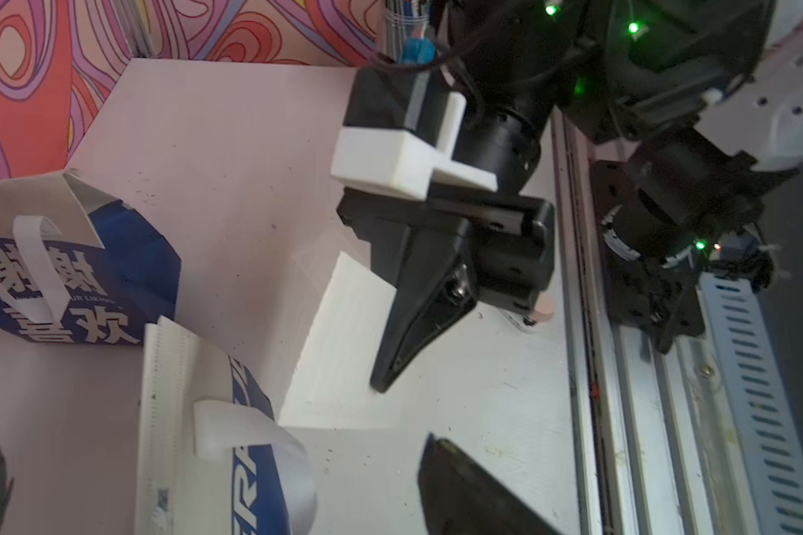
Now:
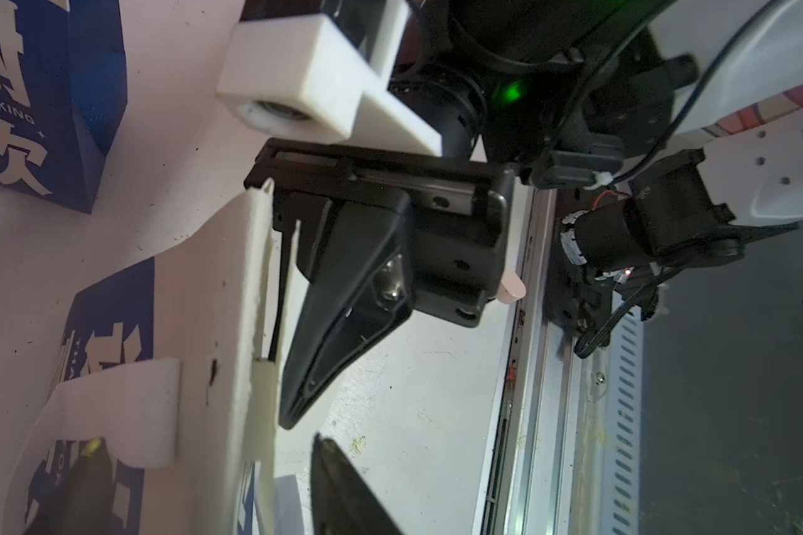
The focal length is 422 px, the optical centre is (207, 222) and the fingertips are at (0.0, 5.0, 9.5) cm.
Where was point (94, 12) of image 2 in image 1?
[128, 230]
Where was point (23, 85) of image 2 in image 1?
[100, 286]
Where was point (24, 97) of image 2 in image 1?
[103, 292]
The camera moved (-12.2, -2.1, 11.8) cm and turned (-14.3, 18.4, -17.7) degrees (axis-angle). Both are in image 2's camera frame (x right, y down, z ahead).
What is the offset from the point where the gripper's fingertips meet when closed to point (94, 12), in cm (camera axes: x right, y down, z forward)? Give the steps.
Match in image 1: (128, 230)
Lens distortion: small
With the camera's turn undone = (128, 230) rotated by (14.3, -18.4, 17.7) degrees = (-12, 66)
Disparity in x = -12 − 94 = -106 px
Pixels from centre = -12 − 207 = -219 px
Depth = (focal length × move right − pixels from centre × move ahead) / disparity = (422 × (-12.2) − (-219) × 11.8) / (-106) = (-5148.4 − (-2584.2)) / (-106) = -2564.2 / (-106) = 24.2 cm
Right of the camera ≈ -6.5 cm
Down from the camera ≈ -11.3 cm
Offset = (right, down, depth) − fingertips = (-6.5, -11.3, 24.2) − (0.0, 5.0, 9.5) = (-6.5, -16.3, 14.7) cm
Between the fingers? no
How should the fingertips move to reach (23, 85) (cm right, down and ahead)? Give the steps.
Match in image 1: (100, 286)
Lens distortion: small
With the camera's turn undone = (100, 286) rotated by (14.3, -18.4, 17.7) degrees = (-62, 118)
Disparity in x = -62 − 23 = -85 px
Pixels from centre = -62 − 207 = -269 px
Depth = (focal length × move right − pixels from centre × move ahead) / disparity = (422 × (-12.2) − (-269) × 11.8) / (-85) = (-5148.4 − (-3174.2)) / (-85) = -1974.2 / (-85) = 23.2 cm
Right of the camera ≈ -10.2 cm
Down from the camera ≈ -7.1 cm
Offset = (right, down, depth) − fingertips = (-10.2, -7.1, 23.2) − (0.0, 5.0, 9.5) = (-10.2, -12.1, 13.7) cm
Between the fingers? no
